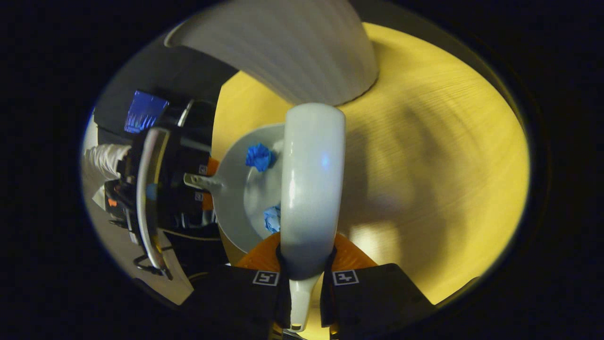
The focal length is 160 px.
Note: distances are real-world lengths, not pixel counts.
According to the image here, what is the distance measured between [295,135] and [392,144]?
0.143 meters

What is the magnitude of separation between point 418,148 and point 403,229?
11.5 cm

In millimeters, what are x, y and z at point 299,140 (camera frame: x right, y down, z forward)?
(-2, -22, 86)

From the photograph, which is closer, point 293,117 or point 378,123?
point 293,117

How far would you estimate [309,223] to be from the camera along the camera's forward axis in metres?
0.087

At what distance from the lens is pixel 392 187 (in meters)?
0.159

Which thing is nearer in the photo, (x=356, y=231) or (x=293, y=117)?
(x=293, y=117)

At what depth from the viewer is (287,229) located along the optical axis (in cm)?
9.2

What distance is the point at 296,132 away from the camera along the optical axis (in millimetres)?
87

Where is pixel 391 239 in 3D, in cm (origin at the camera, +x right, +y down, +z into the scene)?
(11.0, 9.2, 14.7)

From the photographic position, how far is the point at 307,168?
8.6cm

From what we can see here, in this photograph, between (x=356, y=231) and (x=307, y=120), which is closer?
(x=307, y=120)

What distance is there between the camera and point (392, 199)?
0.515 ft

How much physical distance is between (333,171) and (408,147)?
0.137 m

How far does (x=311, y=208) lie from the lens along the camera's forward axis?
3.41 inches

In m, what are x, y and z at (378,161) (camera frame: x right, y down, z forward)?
(0.095, -0.018, 0.172)

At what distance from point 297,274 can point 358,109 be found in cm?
23.4

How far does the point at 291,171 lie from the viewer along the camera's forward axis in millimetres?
88

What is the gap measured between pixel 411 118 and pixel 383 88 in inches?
2.83

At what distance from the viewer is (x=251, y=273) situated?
65 mm

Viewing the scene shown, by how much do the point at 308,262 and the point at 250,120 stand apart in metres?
0.311
